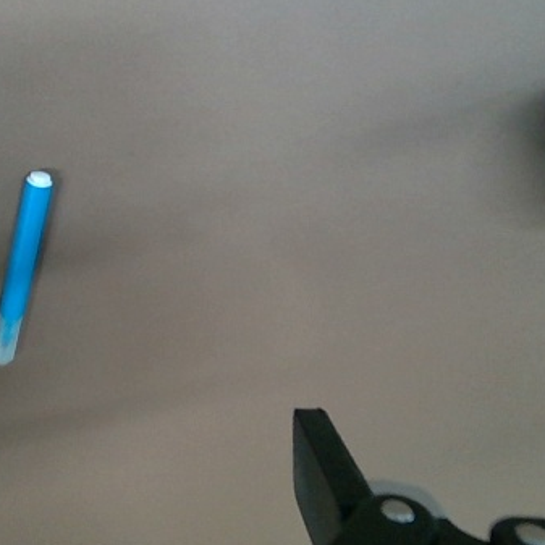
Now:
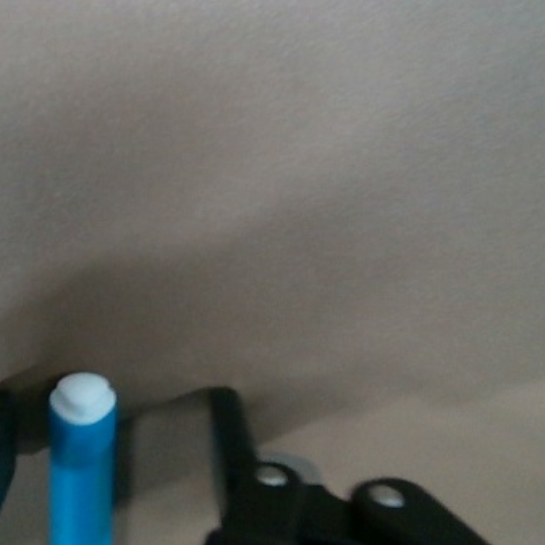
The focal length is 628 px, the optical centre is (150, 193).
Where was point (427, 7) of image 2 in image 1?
[196, 53]
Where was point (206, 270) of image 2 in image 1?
[100, 137]
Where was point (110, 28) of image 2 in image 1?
[81, 37]
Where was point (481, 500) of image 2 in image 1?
[198, 261]
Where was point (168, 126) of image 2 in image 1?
[95, 78]
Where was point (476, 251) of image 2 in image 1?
[205, 150]
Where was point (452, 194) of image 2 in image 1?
[198, 126]
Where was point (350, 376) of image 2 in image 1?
[151, 193]
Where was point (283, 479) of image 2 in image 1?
on the gripper
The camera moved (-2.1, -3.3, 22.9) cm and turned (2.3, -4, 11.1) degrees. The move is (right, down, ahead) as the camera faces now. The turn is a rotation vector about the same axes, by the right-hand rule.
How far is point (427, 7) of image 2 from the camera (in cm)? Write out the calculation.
In image 1: (196, 53)
Lens distortion: small
Without the rotation = (196, 53) rotated by (-2.3, 4, -11.1) degrees = (214, 68)
Shift in x = 214 - 427 = -213 px
Pixels from centre = 214 - 150 = 64 px
Depth = (focal length * move right - pixels from centre * move ahead) / shift = (628 * (-2.1) - 64 * 22.9) / (-213) = (-1318.8 - 1465.6) / (-213) = -2784.4 / (-213) = 13.1 cm
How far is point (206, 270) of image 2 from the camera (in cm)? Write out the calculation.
In image 1: (100, 137)
Lens distortion: small
Without the rotation = (100, 137) rotated by (-2.3, 4, -11.1) degrees = (136, 169)
Shift in y = 169 - 270 = -101 px
Pixels from centre = 169 - 193 = -24 px
Depth = (focal length * move down - pixels from centre * move ahead) / shift = (628 * (-3.3) - (-24) * 22.9) / (-101) = (-2072.4 - (-549.6)) / (-101) = -1522.8 / (-101) = 15.1 cm
